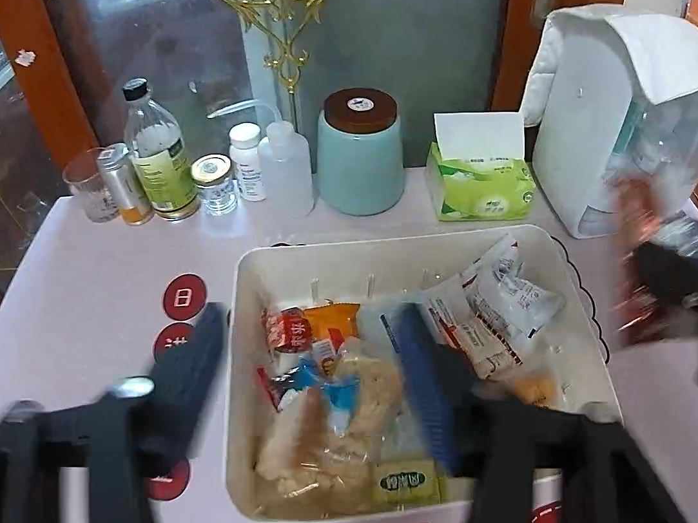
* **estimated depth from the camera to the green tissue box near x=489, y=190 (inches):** 17.5
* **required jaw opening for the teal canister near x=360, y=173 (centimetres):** 10.1
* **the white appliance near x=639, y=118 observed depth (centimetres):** 33.2
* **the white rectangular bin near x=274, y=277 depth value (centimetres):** 39.2
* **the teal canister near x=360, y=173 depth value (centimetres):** 45.8
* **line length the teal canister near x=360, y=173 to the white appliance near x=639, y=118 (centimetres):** 35.6
